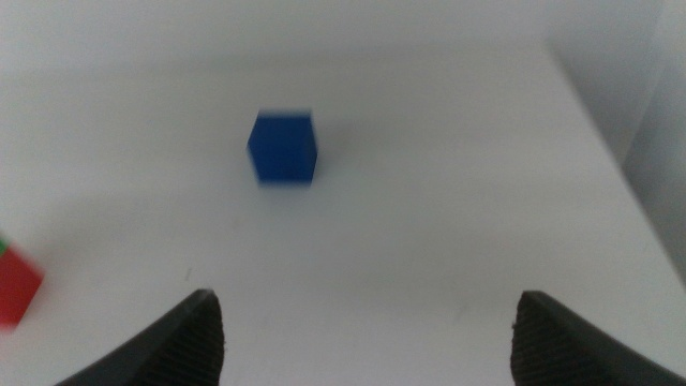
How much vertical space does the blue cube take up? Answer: About 0.052 m
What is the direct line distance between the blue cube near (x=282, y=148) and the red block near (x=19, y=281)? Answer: About 0.224 m
